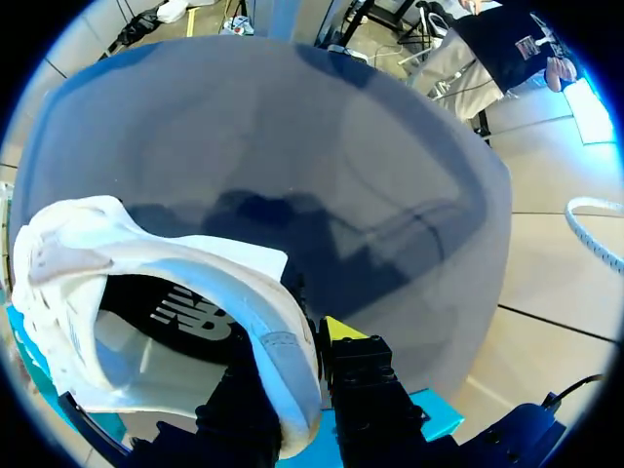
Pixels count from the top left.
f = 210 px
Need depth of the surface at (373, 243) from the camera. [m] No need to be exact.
Looks like 0.28m.
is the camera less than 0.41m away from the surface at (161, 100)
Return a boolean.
true
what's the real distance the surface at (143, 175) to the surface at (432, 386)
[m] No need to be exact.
0.72m or so.
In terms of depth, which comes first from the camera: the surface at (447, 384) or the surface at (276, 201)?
It looks like the surface at (276, 201) is nearer.
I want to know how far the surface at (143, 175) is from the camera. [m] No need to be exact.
Maybe 0.21m.
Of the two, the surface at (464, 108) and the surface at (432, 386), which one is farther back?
the surface at (464, 108)
